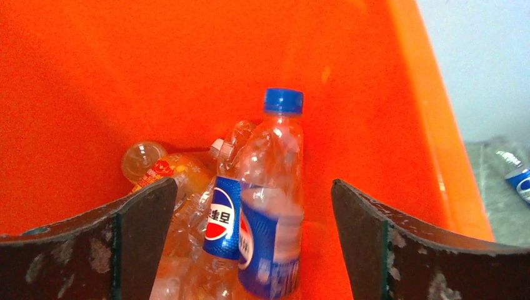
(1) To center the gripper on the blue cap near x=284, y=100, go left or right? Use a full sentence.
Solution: In this image, the blue cap near x=284, y=100 sits on the gripper's right.
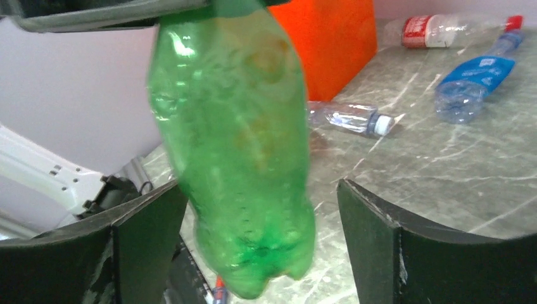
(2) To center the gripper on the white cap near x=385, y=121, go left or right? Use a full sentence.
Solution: In this image, the white cap near x=385, y=121 sits on the gripper's right.
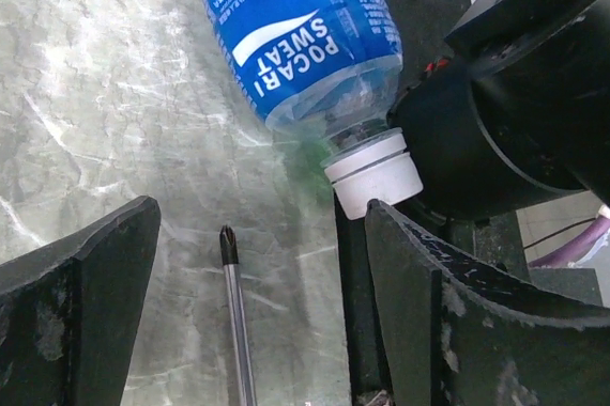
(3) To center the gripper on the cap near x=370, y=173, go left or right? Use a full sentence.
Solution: In this image, the cap near x=370, y=173 sits on the gripper's right.
